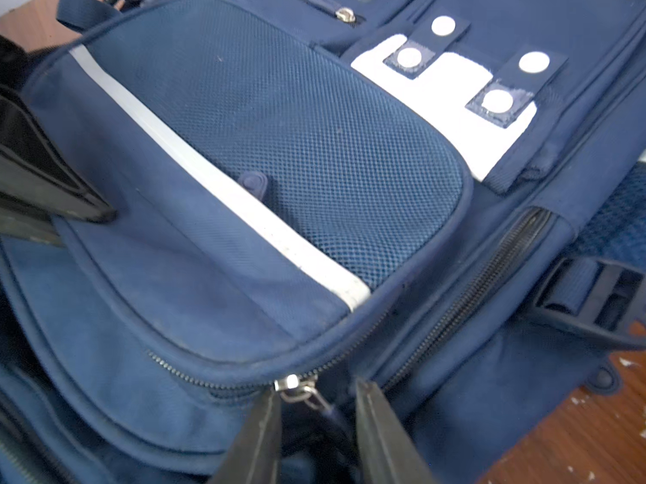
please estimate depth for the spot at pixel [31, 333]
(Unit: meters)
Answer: I'd estimate 0.101 meters.
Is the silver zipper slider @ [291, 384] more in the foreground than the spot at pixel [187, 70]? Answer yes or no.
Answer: yes
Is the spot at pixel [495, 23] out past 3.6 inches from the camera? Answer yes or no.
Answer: yes
